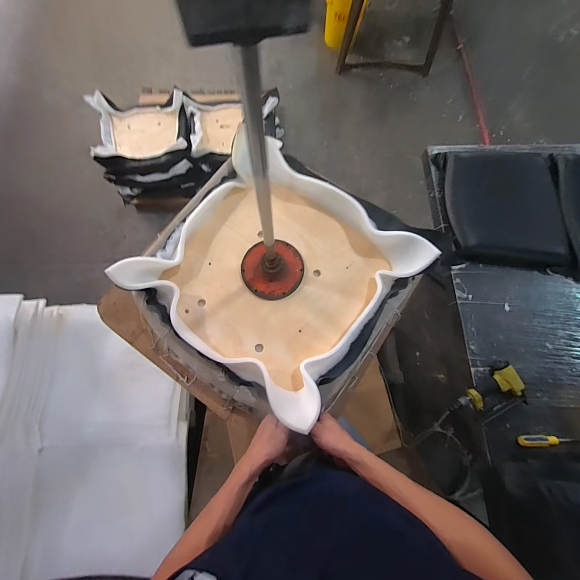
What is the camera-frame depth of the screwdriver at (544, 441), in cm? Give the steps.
Edge pixels: (517, 443), (579, 440)
Real size across the view ≈ 20.4 cm
Apparent size = √((579 − 517)² + (443 − 440)²) = 62 px
Focal length ≈ 280 px
Depth = focal length × real size ÷ apparent size = 280 × 20.4 ÷ 62 = 92.1 cm
